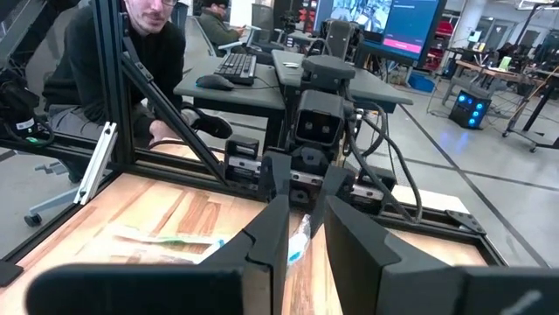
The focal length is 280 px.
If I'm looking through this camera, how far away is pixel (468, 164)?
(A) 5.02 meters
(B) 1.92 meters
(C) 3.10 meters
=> C
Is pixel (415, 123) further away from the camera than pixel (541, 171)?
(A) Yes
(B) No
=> A
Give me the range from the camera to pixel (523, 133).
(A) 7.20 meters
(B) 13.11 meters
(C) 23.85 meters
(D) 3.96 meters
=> D
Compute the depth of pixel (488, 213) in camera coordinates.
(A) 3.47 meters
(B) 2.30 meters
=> B
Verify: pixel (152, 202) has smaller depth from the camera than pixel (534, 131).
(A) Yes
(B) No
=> A
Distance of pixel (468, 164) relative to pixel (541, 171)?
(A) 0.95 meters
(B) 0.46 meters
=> A
